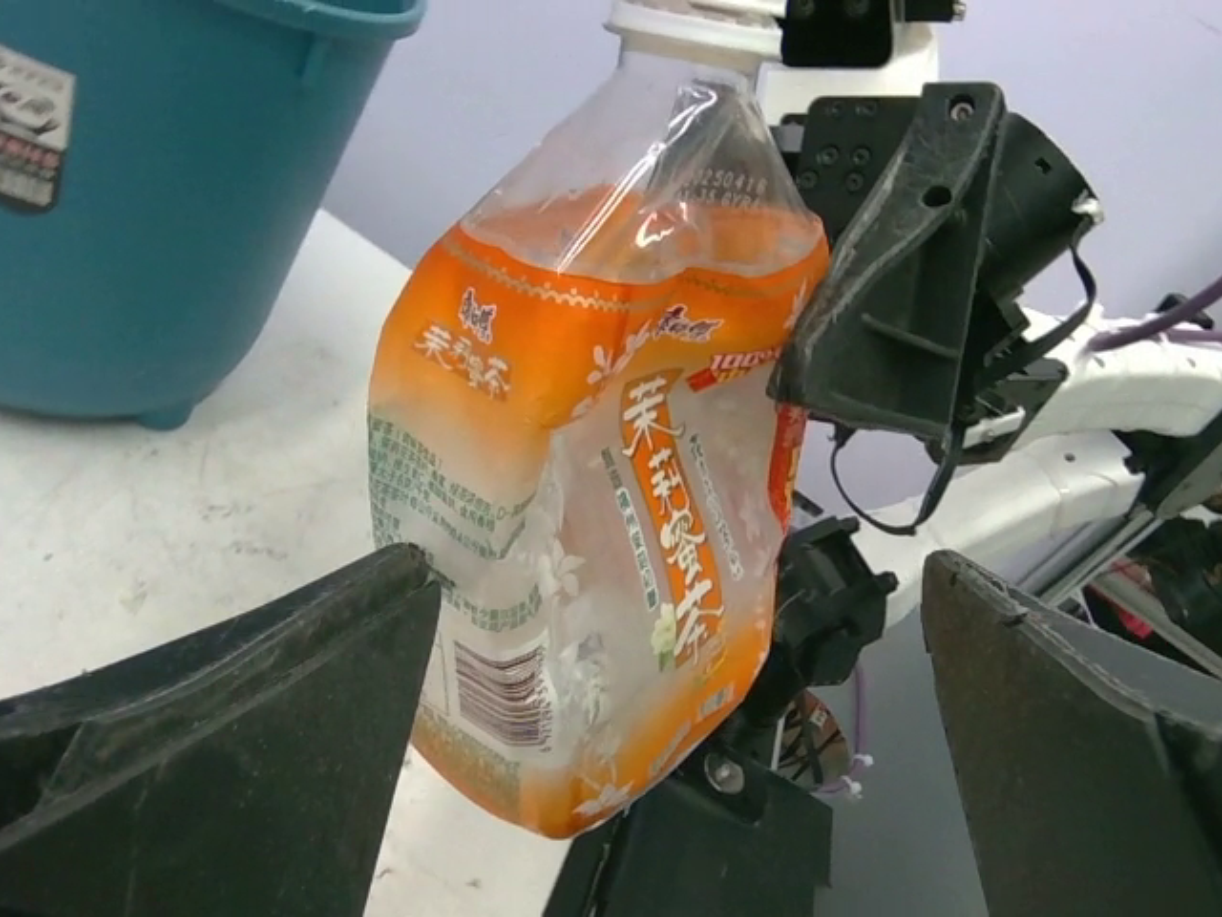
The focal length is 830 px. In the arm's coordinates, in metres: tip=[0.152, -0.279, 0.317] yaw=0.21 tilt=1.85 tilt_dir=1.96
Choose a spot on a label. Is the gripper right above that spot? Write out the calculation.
Label: at (583, 478)
Spot straight below the gripper: (604, 650)
Error right in the image ≈ -0.021 m
Error up in the image ≈ 0.006 m
Image right, in the arm's axes = (cos(yaw), sin(yaw)) = (cos(0.21), sin(0.21)) = (0.978, 0.208)
Image up, in the arm's axes = (-sin(yaw), cos(yaw)) = (-0.208, 0.978)
Move = error right × image right + error up × image up = -0.021 × (0.978, 0.208) + 0.006 × (-0.208, 0.978) = (-0.022, 0.001) m
New position = tip + move = (0.152, -0.279) + (-0.022, 0.001) = (0.130, -0.278) m
Length of the move = √((-0.022)² + 0.001²) = 0.022 m
Lined up (within 0.02 m)? 0.022 ≥ 0.02, so no
